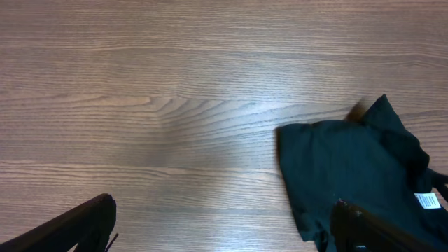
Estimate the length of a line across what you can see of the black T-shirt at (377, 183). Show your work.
True size ≈ 24.1 cm
Edge pixels: (293, 210), (428, 168)
Size in pixels = √((428 − 293)² + (210 − 168)²) = 141 px
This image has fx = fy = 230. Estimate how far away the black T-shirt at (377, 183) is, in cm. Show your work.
Distance from the camera = focal length × true size ÷ size in pixels = 230 × 24.1 ÷ 141 = 39.3 cm
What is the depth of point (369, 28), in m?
0.421
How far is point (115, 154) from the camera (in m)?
0.399
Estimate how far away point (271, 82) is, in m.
0.412
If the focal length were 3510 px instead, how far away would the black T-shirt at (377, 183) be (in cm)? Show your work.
Distance from the camera = focal length × true size ÷ size in pixels = 3510 × 24.1 ÷ 141 = 599.9 cm
